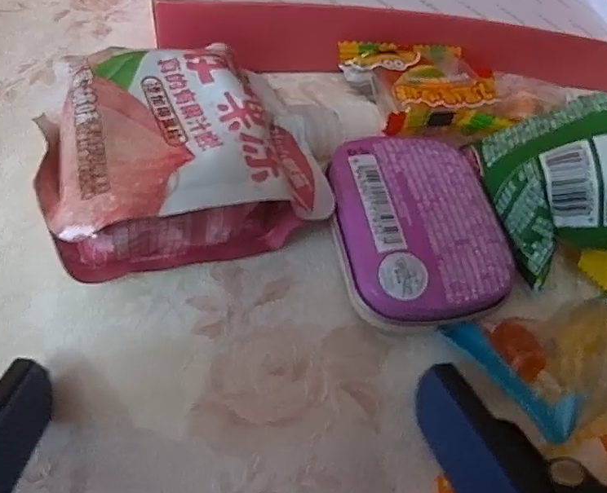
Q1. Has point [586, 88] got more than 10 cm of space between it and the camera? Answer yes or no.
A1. Yes

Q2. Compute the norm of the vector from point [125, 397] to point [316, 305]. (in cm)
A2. 5.4

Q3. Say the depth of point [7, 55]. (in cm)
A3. 17.5

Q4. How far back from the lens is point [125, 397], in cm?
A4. 11.1

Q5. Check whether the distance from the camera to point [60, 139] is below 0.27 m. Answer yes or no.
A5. Yes

